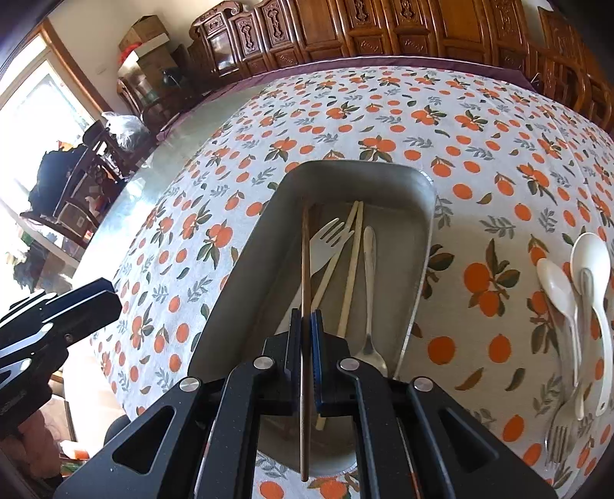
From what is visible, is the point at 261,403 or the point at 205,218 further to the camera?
the point at 205,218

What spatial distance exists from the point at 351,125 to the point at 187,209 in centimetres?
27.6

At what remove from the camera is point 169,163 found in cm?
48.0

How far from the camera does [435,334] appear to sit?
5.72 inches

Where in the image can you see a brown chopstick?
(306, 260)

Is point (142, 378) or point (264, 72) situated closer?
point (142, 378)

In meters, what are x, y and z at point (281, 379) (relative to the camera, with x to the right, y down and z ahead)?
(-0.008, 0.041, 0.074)

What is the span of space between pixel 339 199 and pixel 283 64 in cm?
134.3

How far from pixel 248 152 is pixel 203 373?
1.066 feet

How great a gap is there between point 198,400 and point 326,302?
13.6cm

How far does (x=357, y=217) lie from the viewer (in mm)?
208

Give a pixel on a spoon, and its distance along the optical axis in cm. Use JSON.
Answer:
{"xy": [368, 292], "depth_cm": 17.5}

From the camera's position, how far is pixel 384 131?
268 mm

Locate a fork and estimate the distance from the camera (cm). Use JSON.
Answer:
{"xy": [325, 237], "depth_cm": 21.0}

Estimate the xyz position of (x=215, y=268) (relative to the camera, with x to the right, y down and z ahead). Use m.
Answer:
(-0.098, 0.010, 0.245)

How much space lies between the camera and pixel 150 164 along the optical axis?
1.858 ft

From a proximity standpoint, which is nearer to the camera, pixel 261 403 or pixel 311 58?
pixel 261 403

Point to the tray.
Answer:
[423, 246]

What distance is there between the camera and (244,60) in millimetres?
1076

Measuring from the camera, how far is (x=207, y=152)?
41.2 centimetres

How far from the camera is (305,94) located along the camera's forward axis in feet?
1.358
